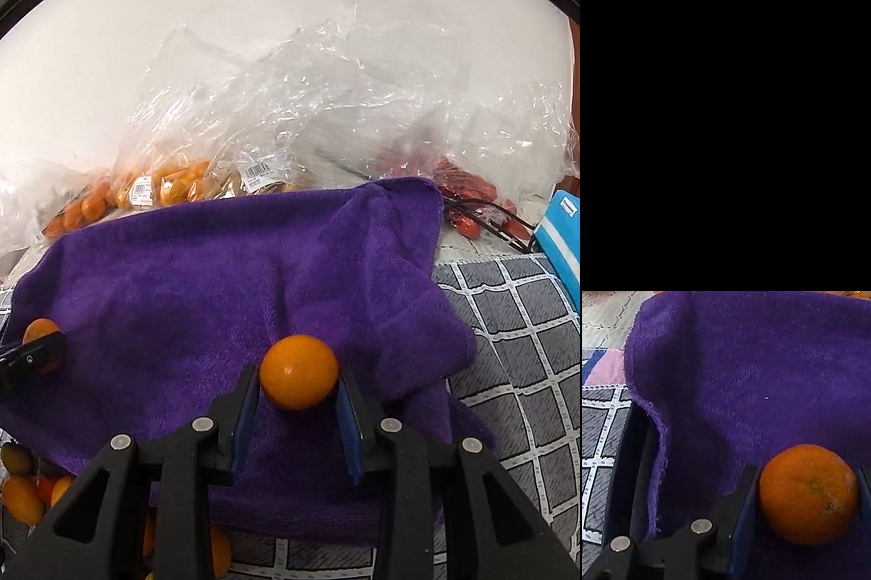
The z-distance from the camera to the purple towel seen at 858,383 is 16.3 cm.
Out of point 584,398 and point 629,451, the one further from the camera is point 584,398.
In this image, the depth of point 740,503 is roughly 9.3 cm.
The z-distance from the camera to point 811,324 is 17.3 cm.
